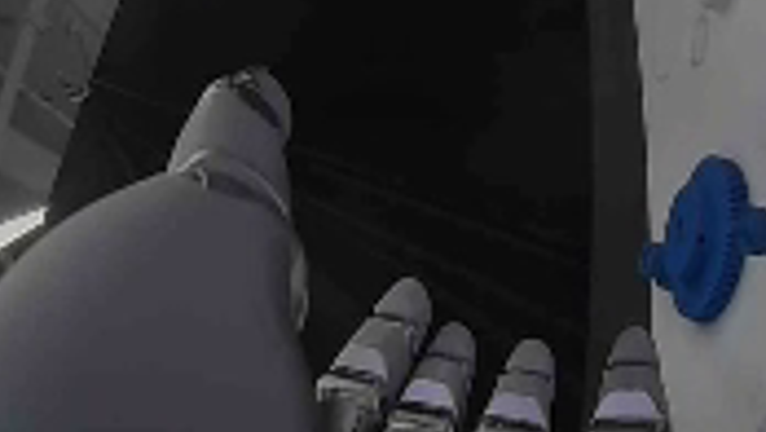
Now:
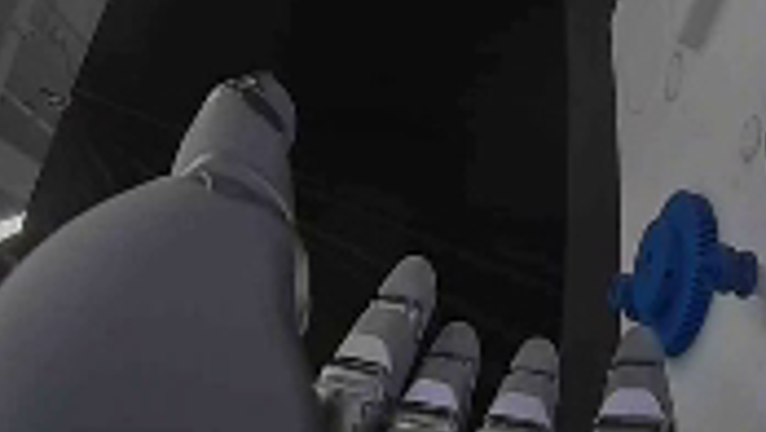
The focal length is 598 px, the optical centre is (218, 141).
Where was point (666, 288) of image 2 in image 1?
[699, 254]
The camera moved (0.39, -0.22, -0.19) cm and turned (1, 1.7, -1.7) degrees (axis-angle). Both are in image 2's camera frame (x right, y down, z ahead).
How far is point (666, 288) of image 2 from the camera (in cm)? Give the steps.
Same point in image 1: (699, 254)
Lens distortion: too large to triangulate
Depth by eye ≈ 17.7 cm
